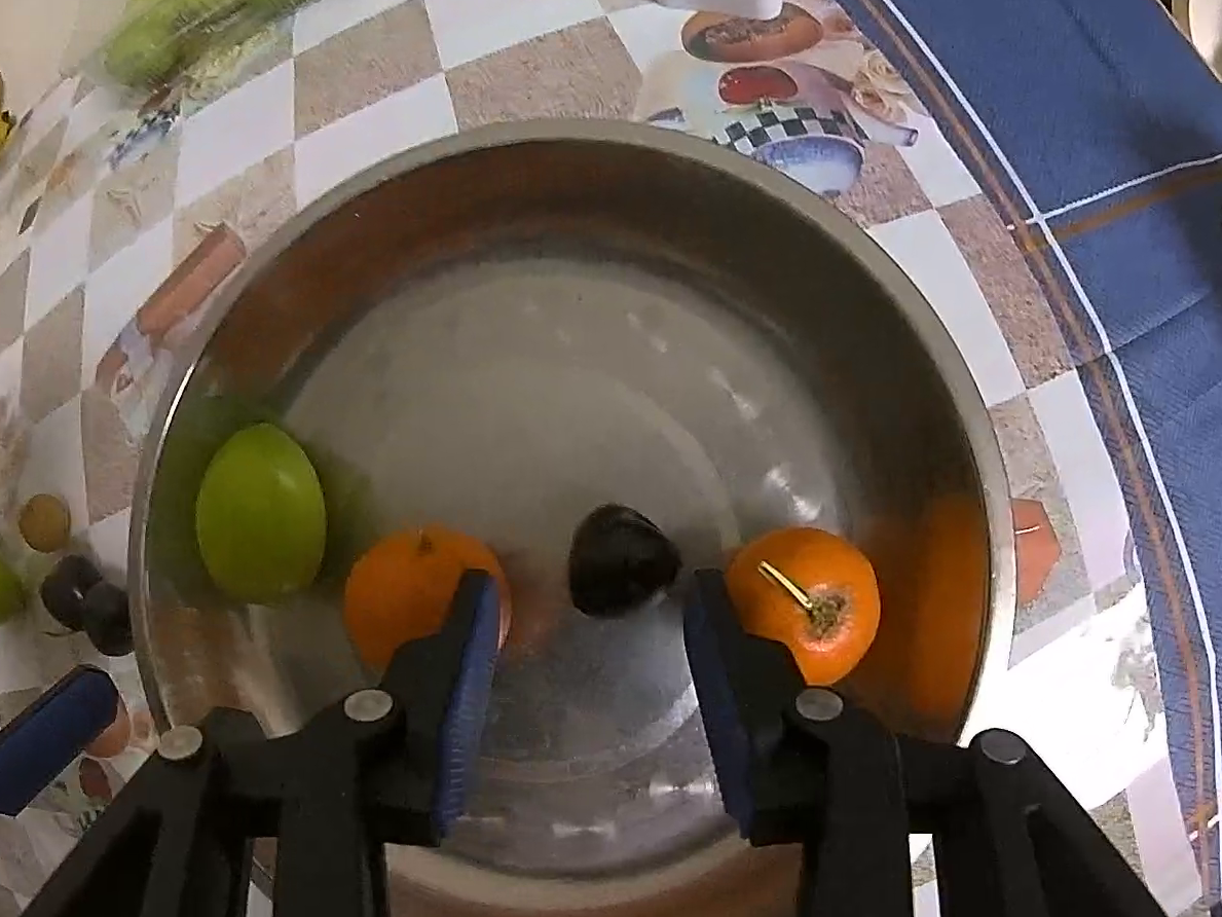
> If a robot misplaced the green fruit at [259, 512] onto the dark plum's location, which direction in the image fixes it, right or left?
left
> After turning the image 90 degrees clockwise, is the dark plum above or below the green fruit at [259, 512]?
below
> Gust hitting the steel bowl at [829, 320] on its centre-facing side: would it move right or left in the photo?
right
